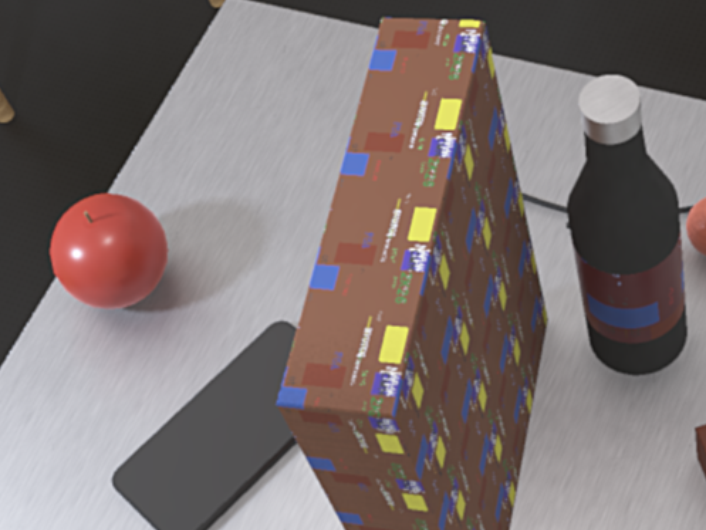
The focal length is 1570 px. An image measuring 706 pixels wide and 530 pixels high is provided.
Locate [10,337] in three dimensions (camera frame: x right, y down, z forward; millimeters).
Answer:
(-483, 102, 2210)

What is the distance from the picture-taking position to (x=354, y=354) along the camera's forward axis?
0.661m

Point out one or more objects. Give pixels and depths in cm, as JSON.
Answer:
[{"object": "box", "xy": [422, 323], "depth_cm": 67.6}, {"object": "phone", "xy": [213, 444], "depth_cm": 97.1}]

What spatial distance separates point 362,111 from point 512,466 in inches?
10.49

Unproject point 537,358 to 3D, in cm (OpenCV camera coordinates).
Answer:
(11.2, 5.7, 95.2)

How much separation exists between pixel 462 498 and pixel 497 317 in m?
0.103

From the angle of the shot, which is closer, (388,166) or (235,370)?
(388,166)

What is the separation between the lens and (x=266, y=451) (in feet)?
3.151

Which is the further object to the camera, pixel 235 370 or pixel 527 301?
pixel 235 370

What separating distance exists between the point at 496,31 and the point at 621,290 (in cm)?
150.5

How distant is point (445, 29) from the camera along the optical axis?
748 millimetres

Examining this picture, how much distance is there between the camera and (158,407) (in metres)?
1.004

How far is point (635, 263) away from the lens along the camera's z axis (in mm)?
840

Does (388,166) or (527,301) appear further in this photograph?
(527,301)

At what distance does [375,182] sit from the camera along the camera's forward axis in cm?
70.7

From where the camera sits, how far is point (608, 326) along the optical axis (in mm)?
903

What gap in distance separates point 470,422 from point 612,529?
160 mm

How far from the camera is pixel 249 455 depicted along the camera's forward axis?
961 millimetres
